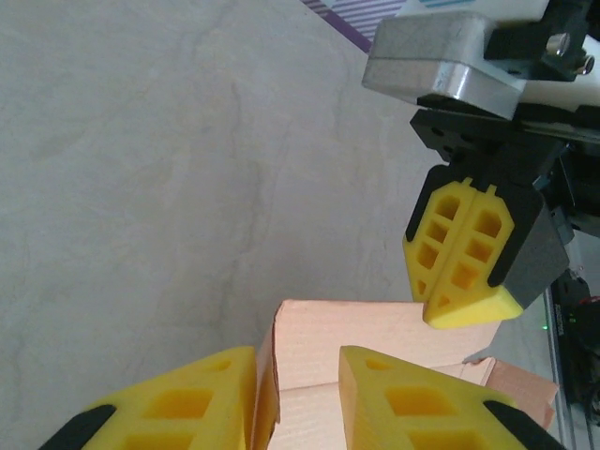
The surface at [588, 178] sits 0.143 m from the camera.
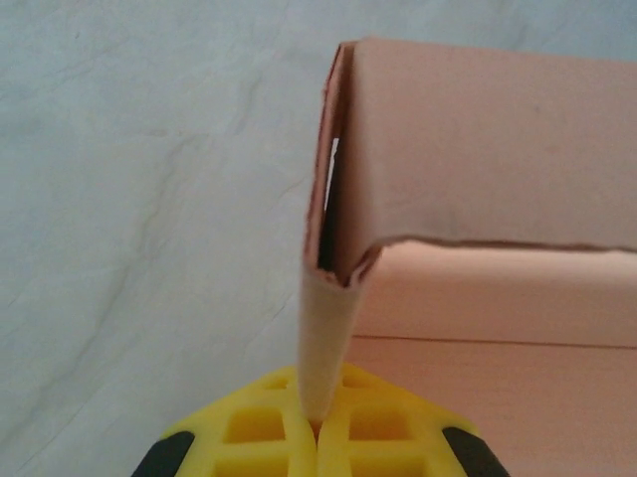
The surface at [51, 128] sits 0.197 m from the camera.
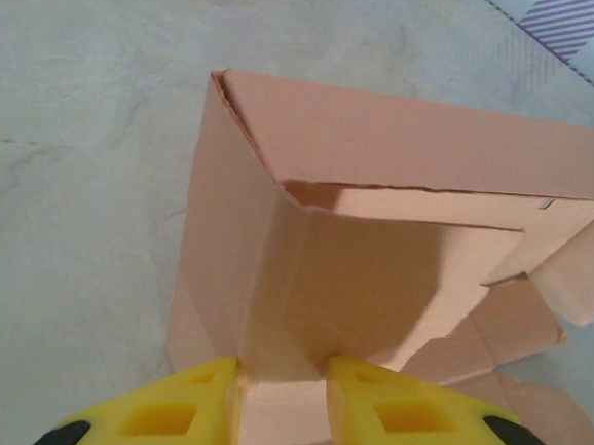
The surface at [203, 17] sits 0.267 m from the camera.
